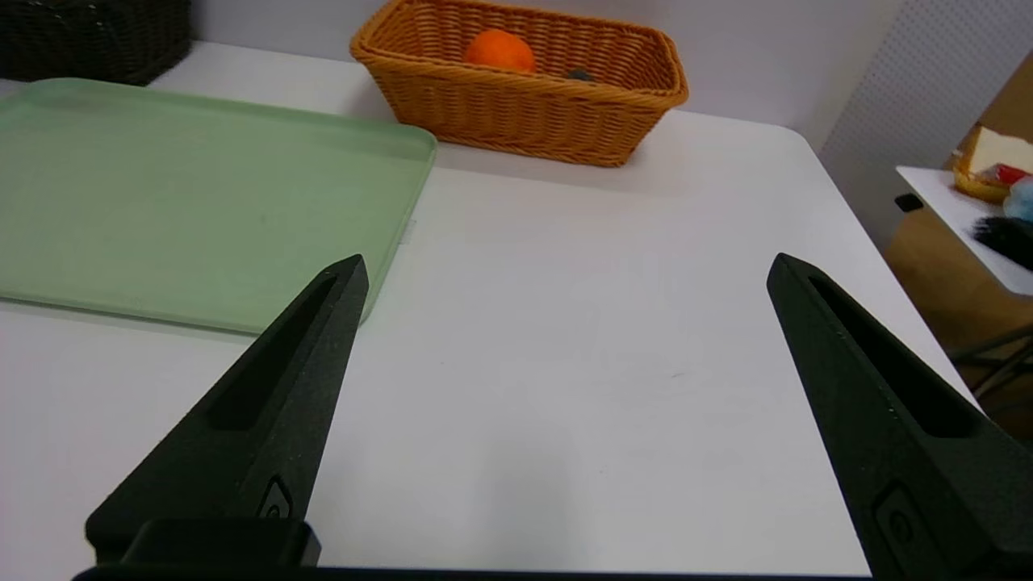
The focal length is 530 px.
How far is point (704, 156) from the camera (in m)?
0.552
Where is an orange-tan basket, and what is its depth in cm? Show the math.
Position in the image: (550, 115)
Edges: (353, 55), (678, 104)
Size in pixels = √((678 - 353)² + (104 - 55)²) = 329 px
Real size ≈ 26.5 cm
Distance = focal length × real size / size in pixels = 530 × 26.5 / 329 = 42.7 cm
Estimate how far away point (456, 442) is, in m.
0.274
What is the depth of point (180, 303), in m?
0.322
